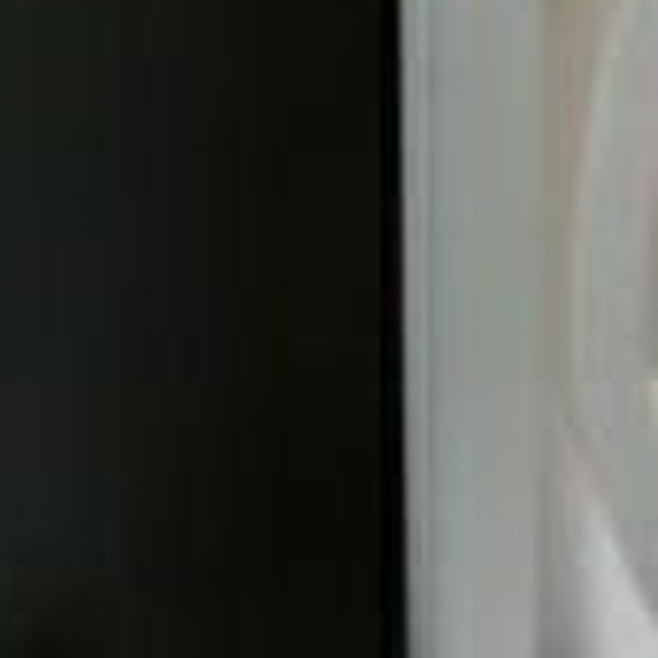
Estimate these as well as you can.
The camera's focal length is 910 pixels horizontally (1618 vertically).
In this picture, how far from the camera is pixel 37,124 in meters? 0.096
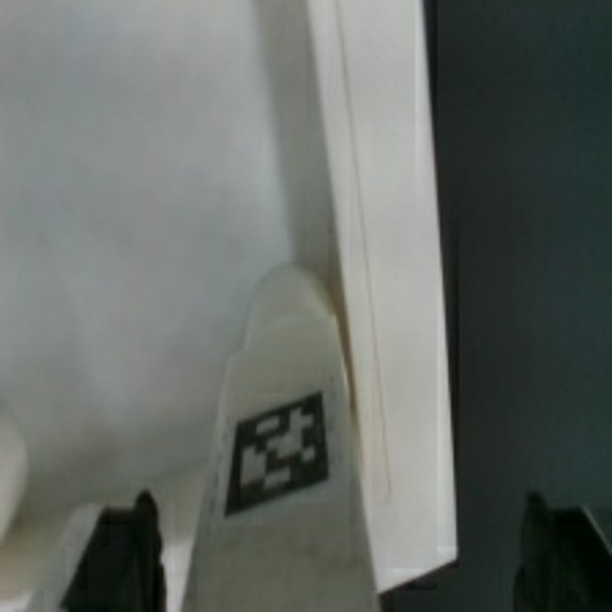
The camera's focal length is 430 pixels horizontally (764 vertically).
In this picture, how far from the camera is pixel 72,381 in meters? 0.149
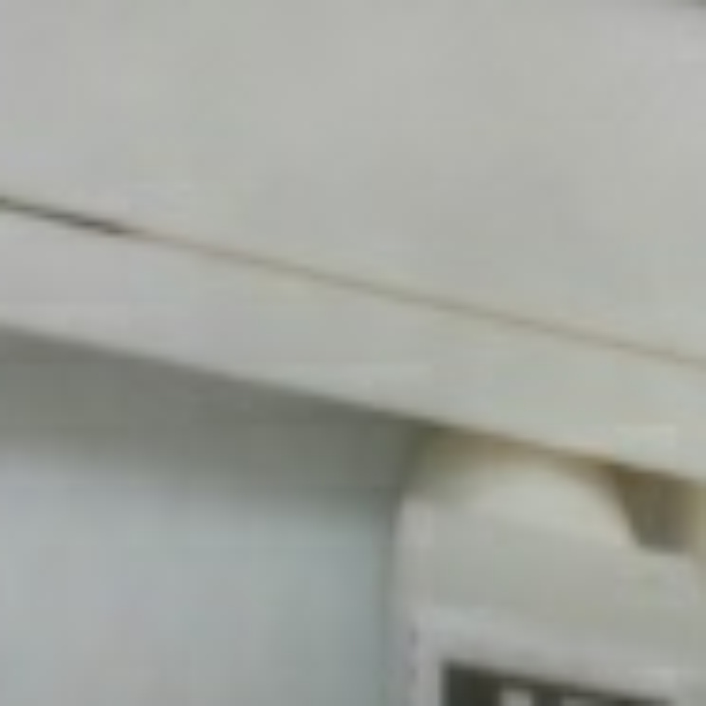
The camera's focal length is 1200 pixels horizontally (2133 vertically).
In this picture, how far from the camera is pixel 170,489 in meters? 0.153
